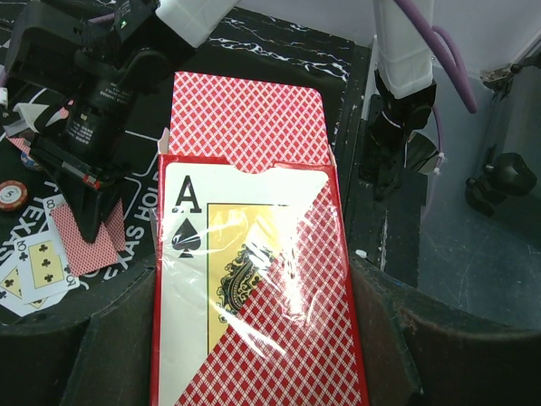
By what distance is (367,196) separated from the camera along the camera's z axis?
56.6 centimetres

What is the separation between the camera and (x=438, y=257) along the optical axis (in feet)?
1.733

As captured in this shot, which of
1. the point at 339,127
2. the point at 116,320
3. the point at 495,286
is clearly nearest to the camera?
the point at 116,320

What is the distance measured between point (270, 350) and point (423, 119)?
19.93 inches

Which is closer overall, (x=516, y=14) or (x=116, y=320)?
(x=116, y=320)

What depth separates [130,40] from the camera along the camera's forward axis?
313mm

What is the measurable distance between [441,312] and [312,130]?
9.0 cm

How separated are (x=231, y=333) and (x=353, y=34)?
2.659 ft

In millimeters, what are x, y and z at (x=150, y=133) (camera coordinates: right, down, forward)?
(-187, -108, 552)

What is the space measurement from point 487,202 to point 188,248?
57.6 cm

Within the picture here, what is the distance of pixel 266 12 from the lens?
2.514ft

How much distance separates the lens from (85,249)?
44.0 centimetres

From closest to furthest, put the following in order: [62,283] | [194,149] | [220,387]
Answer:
[220,387] → [194,149] → [62,283]

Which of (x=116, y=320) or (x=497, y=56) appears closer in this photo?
(x=116, y=320)

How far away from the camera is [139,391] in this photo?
0.304 feet

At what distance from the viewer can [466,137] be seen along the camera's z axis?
26.34 inches

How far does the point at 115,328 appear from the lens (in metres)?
0.077

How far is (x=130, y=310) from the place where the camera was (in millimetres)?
86

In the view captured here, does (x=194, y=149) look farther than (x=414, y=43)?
No

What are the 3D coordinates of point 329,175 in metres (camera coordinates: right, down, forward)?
(0.022, -0.011, 0.137)

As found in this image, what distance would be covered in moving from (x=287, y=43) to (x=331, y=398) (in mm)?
724

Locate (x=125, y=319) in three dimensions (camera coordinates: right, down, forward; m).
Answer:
(-0.034, 0.028, 0.082)

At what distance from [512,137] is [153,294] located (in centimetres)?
62.1
